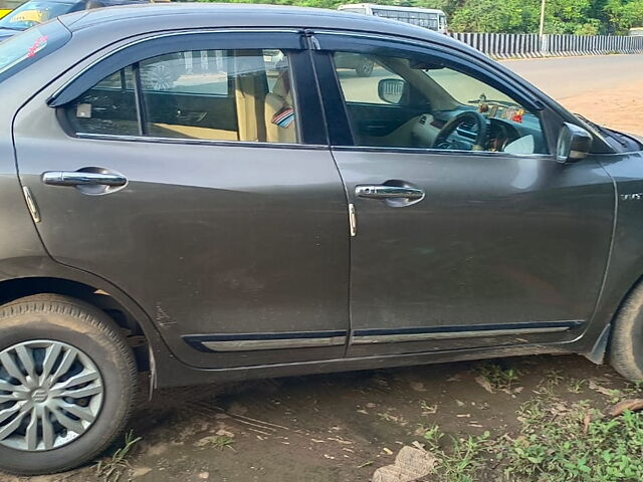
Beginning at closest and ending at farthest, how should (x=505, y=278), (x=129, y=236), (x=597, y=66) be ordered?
1. (x=129, y=236)
2. (x=505, y=278)
3. (x=597, y=66)

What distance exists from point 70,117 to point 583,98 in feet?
48.2

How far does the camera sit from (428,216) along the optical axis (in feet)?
9.43

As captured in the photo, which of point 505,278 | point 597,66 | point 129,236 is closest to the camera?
point 129,236

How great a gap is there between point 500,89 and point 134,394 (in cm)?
206

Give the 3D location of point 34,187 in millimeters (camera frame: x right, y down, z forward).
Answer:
(-1030, -193, 2465)

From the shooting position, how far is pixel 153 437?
304 centimetres

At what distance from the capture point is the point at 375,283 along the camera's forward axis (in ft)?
9.49

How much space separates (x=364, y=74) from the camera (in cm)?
312

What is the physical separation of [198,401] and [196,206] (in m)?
1.15

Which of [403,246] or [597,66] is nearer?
[403,246]

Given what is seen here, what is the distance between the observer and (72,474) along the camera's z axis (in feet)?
9.15

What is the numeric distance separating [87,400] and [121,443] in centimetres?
32

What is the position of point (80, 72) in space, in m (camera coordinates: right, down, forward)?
(-0.90, -0.63, 2.58)

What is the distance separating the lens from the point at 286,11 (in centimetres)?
303

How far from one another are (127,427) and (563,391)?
214cm

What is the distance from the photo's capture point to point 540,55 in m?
33.1

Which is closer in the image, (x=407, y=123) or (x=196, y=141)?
(x=196, y=141)

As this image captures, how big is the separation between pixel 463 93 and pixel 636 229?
3.32 ft

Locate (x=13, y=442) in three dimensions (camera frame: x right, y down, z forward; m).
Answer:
(-1.21, 0.79, 2.69)

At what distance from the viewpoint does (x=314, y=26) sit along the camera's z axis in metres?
2.88

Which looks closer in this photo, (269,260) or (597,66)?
(269,260)

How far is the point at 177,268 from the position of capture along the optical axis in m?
2.66
